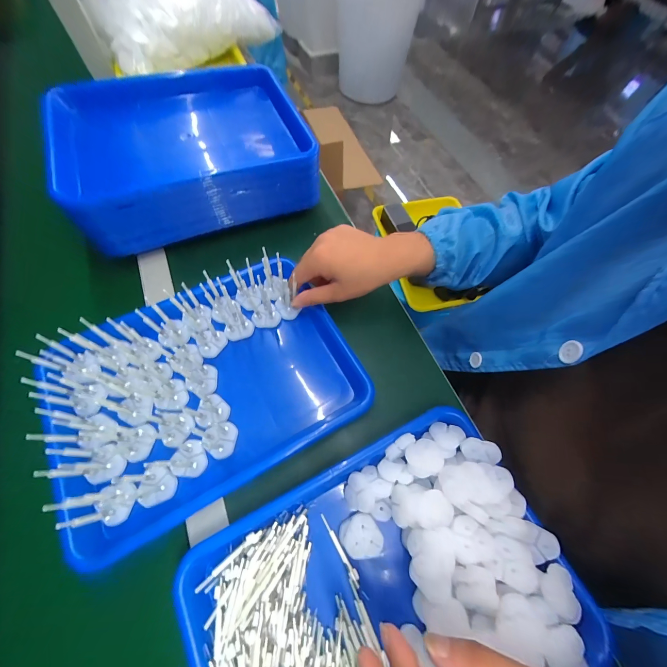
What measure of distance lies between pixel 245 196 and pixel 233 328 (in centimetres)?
19.0

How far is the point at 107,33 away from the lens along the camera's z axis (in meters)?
0.534

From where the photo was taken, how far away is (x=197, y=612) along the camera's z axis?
253mm

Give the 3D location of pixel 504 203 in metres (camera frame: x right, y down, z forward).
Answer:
(0.223, -0.169, 0.376)

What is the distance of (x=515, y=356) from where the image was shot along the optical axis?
0.308m

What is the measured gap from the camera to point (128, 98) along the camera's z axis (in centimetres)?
44.5

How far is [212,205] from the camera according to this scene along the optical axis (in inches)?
15.86

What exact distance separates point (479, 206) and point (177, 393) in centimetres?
43.1

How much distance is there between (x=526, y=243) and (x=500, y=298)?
83mm

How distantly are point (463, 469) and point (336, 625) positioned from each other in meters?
0.184

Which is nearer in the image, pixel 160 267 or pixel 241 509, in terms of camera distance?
pixel 241 509

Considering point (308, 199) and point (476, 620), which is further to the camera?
point (308, 199)

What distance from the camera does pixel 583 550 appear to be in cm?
28.9

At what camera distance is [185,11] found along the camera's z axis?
54.0cm

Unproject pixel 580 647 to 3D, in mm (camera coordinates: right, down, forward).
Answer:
(206, 263, 241)

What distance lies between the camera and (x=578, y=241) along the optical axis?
0.767 ft

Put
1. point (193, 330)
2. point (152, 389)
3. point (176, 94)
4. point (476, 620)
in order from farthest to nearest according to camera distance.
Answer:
1. point (176, 94)
2. point (193, 330)
3. point (152, 389)
4. point (476, 620)

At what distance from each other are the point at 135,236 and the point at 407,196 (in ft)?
5.521

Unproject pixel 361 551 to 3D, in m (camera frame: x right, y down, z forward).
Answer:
(0.026, 0.210, 0.277)

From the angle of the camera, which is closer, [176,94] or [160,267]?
[160,267]

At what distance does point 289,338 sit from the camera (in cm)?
39.6

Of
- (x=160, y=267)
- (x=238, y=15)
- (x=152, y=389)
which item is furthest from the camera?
(x=238, y=15)

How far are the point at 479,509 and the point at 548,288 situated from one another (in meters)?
0.215
